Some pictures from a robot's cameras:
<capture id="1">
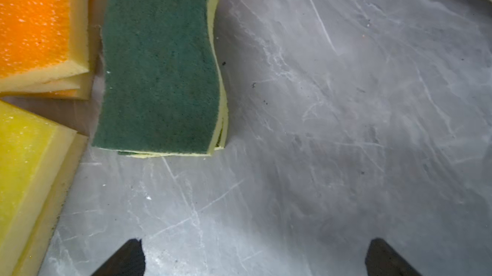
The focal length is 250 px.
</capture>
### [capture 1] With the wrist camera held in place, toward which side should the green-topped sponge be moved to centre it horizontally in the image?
Right.

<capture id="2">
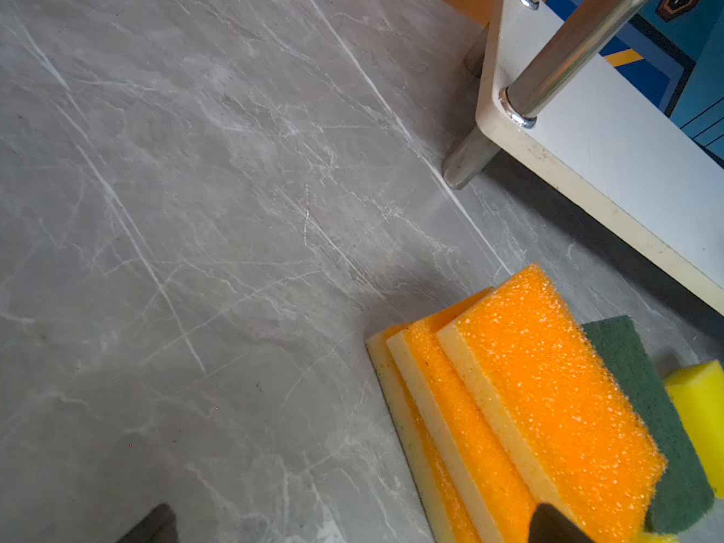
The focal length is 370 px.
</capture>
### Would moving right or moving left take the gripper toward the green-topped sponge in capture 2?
Right.

